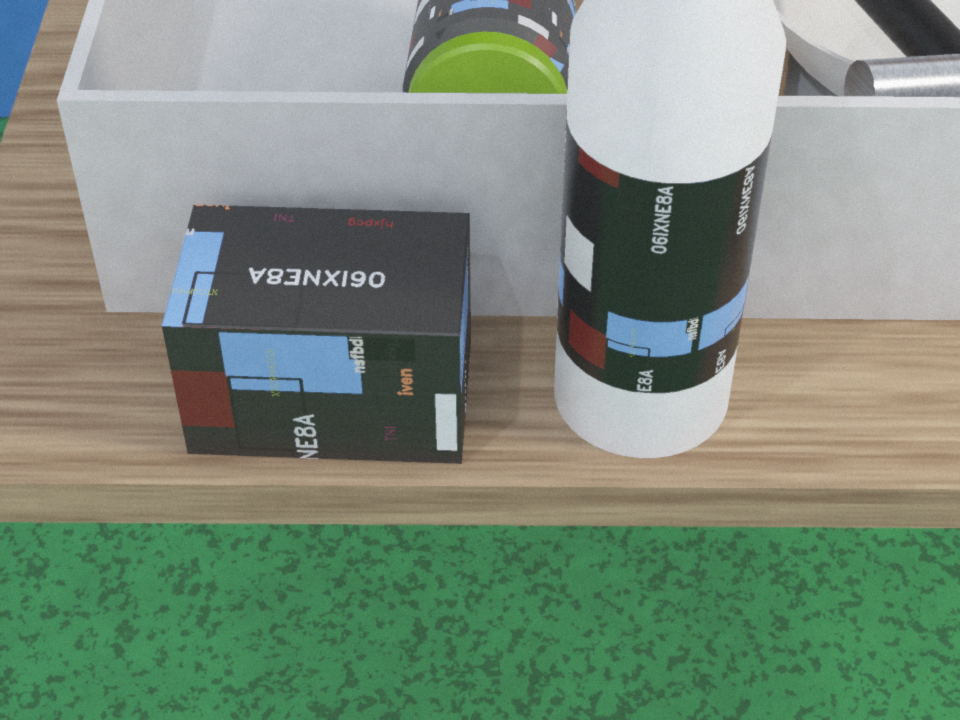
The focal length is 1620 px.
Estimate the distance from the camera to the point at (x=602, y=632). Approx. 65.2 in
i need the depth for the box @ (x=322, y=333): Approx. 24.6 in
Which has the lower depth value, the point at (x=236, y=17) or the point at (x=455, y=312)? The point at (x=455, y=312)
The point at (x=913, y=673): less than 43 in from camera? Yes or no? No
